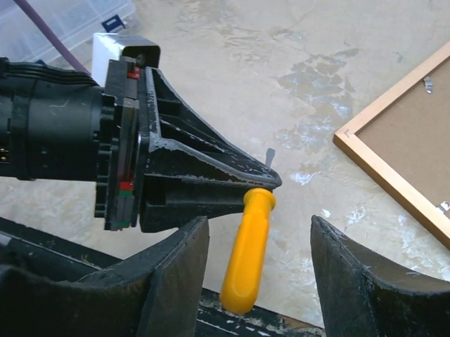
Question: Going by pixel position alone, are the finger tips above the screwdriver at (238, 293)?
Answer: Yes.

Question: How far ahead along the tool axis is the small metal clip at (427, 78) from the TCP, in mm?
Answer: Approx. 243 millimeters.

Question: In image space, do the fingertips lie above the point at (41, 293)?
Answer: Yes.

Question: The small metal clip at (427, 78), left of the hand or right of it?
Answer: Right.

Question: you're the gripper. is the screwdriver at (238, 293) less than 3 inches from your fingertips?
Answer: Yes.

